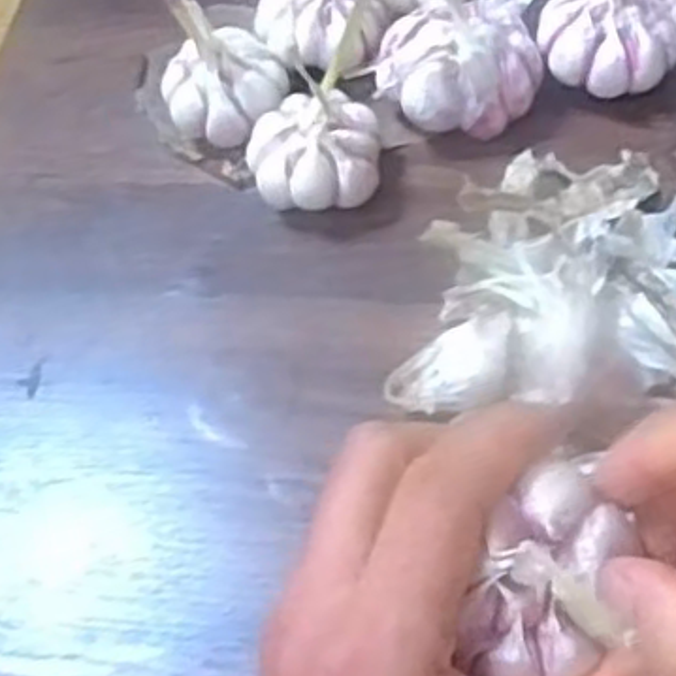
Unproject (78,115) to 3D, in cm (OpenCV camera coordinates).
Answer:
(-11.3, -9.7, 50.2)

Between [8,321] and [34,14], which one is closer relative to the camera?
[8,321]

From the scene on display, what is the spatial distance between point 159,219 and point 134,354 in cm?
6.2

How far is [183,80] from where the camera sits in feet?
1.504

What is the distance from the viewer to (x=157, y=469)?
1.336 feet

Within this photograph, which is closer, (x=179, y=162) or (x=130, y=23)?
(x=179, y=162)

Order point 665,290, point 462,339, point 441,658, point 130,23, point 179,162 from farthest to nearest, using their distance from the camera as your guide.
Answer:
point 130,23 → point 179,162 → point 462,339 → point 665,290 → point 441,658

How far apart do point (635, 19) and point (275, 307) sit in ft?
0.605

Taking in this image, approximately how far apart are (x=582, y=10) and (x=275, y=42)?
12.8 centimetres

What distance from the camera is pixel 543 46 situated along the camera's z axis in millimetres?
453

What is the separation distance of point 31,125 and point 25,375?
126 mm

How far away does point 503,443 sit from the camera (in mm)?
257

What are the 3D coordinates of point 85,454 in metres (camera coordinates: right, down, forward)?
(-0.088, 0.040, 0.415)

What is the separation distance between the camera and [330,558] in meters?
0.260

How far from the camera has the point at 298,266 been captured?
1.454 feet

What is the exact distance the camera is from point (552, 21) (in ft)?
1.479

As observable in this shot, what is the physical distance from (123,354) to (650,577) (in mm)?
244

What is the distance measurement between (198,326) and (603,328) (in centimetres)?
15.8

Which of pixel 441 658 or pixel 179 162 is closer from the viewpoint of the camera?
pixel 441 658

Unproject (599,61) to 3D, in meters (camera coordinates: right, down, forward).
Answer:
(0.105, -0.111, 0.443)

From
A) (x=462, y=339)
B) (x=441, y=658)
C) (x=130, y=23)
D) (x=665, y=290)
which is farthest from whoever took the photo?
(x=130, y=23)

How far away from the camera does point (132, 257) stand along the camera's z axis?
1.489 ft

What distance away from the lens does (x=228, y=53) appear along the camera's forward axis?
17.96 inches
